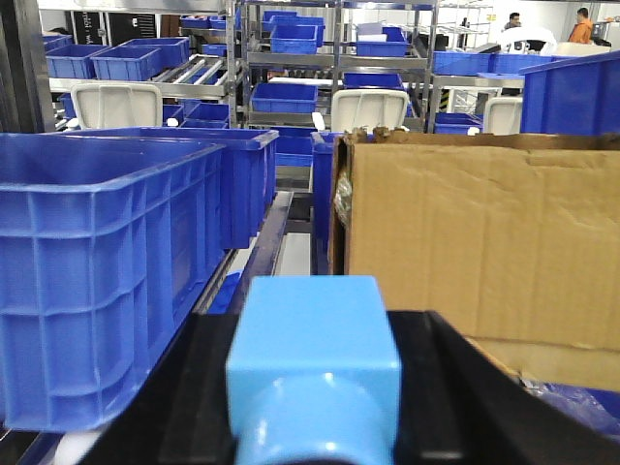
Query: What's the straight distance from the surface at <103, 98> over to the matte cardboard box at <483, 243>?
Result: 214 centimetres
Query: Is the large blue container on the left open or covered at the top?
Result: Open at the top
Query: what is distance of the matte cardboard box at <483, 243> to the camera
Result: 38 centimetres
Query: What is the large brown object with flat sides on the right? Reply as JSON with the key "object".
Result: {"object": "cardboard box"}
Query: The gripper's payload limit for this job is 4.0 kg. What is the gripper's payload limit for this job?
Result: 4.0 kg
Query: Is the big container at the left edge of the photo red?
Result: No, it is blue.
